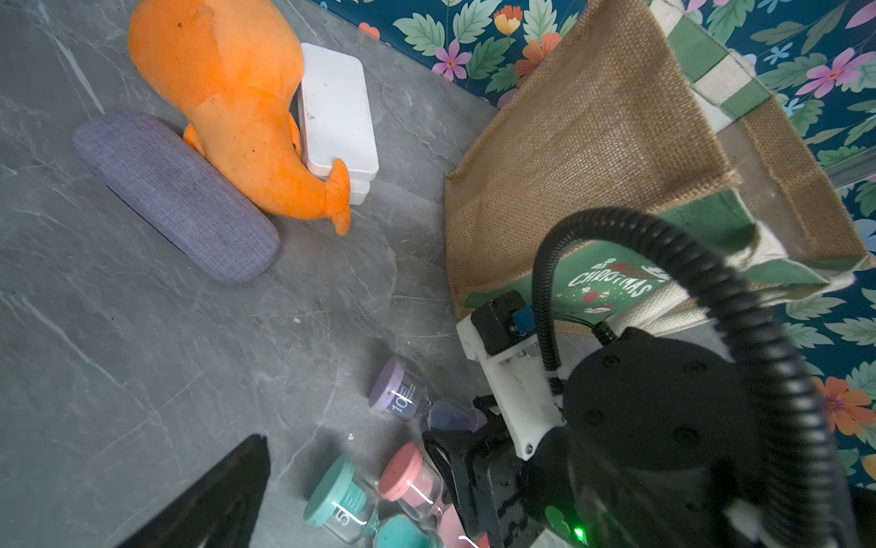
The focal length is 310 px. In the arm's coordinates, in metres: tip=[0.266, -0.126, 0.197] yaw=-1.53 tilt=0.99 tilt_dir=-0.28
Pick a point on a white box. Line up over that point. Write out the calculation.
White box: pixel (333, 94)
Where the gripper would land: (323, 439)
Error right in the picture: about -0.039 m (measured parallel to the ground, though from here the point appears right of the landing spot)
Error up in the picture: about 0.285 m
Picture right, in the arm's axes = (cos(yaw), sin(yaw)) = (cos(-1.53), sin(-1.53)) = (0.041, -0.999)
Picture up, in the arm's axes = (-sin(yaw), cos(yaw)) = (0.999, 0.041)
Move = error right * picture right + error up * picture up = -0.039 * (0.041, -0.999) + 0.285 * (0.999, 0.041) = (0.283, 0.051) m
Target = tip + move = (0.266, -0.126) + (0.283, 0.051) = (0.549, -0.075) m
Distance to move = sqrt(0.283^2 + 0.051^2) = 0.288 m
Already lined up (within 0.02 m)? 0.288 >= 0.02, so no
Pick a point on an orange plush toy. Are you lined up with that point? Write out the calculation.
Orange plush toy: pixel (217, 55)
Where the gripper would land: (323, 439)
Error right in the picture: about -0.124 m
Error up in the picture: about 0.242 m
Picture right, in the arm's axes = (cos(yaw), sin(yaw)) = (cos(-1.53), sin(-1.53)) = (0.041, -0.999)
Picture up, in the arm's axes = (-sin(yaw), cos(yaw)) = (0.999, 0.041)
Move = error right * picture right + error up * picture up = -0.124 * (0.041, -0.999) + 0.242 * (0.999, 0.041) = (0.237, 0.134) m
Target = tip + move = (0.266, -0.126) + (0.237, 0.134) = (0.503, 0.008) m
Distance to move = sqrt(0.237^2 + 0.134^2) = 0.272 m
Lined up (within 0.02 m)? 0.272 >= 0.02, so no
